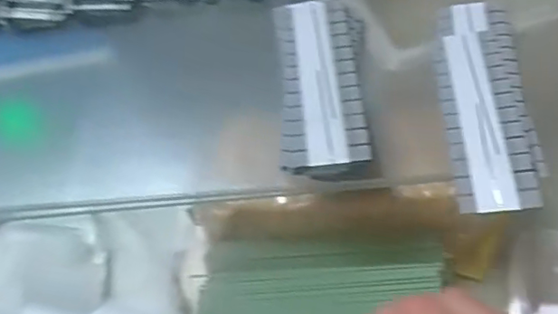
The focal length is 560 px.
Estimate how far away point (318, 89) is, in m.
0.310
